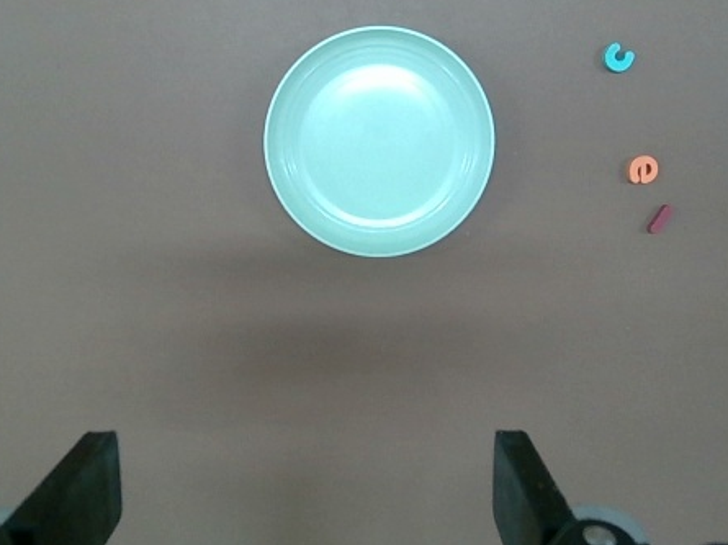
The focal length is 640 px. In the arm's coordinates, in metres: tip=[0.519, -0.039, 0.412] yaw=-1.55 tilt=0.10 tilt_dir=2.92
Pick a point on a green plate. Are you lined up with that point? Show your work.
Green plate: pixel (378, 133)
Going straight down, the gripper lands at: (348, 189)
Offset right in the image ≈ 0.027 m
Offset up in the image ≈ 0.049 m
Image right, in the arm's axes = (cos(yaw), sin(yaw)) = (cos(-1.55), sin(-1.55)) = (0.021, -1.000)
Image up, in the arm's axes = (-sin(yaw), cos(yaw)) = (1.000, 0.021)
Move = offset right · image right + offset up · image up = 0.027 · (0.021, -1.000) + 0.049 · (1.000, 0.021) = (0.050, -0.026) m
Target = tip + move = (0.519, -0.039) + (0.050, -0.026) = (0.569, -0.065) m
Distance to move = √(0.050² + (-0.026)²) = 0.056 m
Lined up (within 0.02 m)? 0.056 ≥ 0.02, so no
